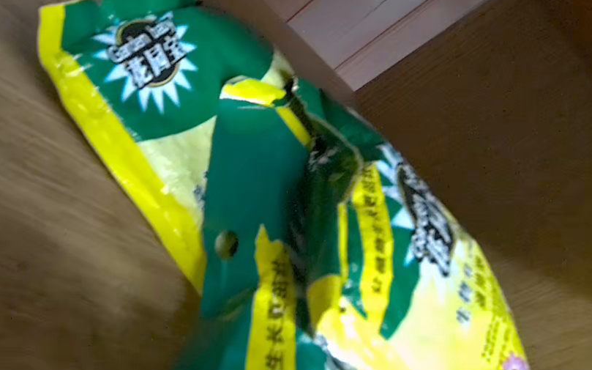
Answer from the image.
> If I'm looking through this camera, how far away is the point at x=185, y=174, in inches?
I'd say 5.7 inches.
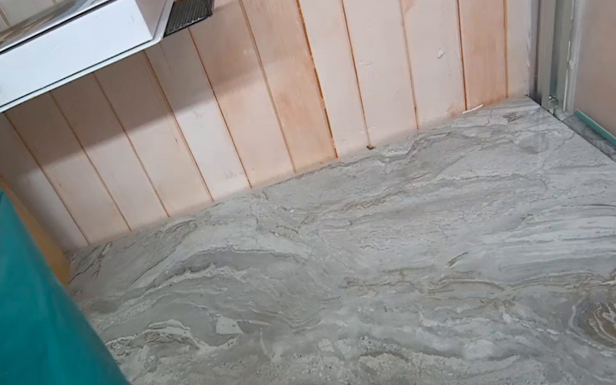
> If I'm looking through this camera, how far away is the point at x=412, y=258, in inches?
I'd say 17.6 inches.
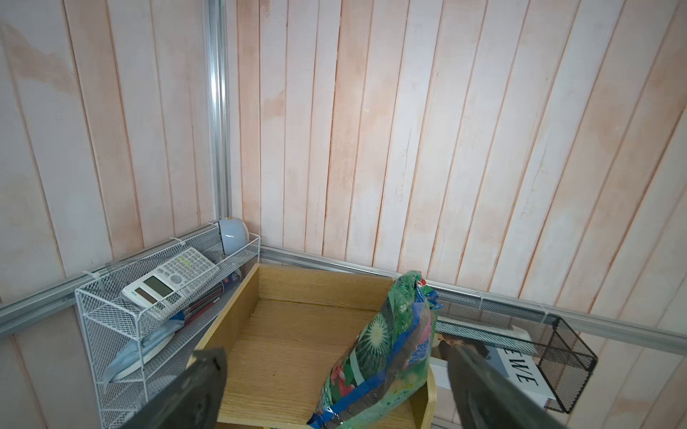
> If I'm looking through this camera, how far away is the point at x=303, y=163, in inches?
I'd say 24.2 inches.
